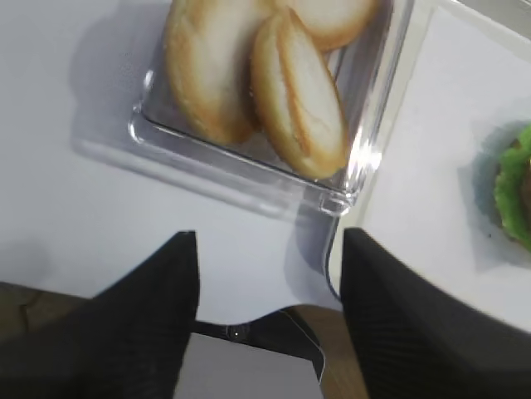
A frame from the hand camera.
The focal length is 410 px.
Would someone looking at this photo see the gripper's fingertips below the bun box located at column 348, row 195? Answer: Yes.
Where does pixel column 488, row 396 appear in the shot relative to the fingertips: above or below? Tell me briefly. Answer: In the shot, pixel column 488, row 396 is below the fingertips.
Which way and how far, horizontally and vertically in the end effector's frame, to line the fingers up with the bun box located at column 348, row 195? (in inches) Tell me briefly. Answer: It's 1.9 inches right and 1.0 inches down.
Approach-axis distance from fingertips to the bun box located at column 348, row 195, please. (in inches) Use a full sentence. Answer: In the pointing direction, the distance still to close between the jaws and the bun box located at column 348, row 195 is 4.7 inches.
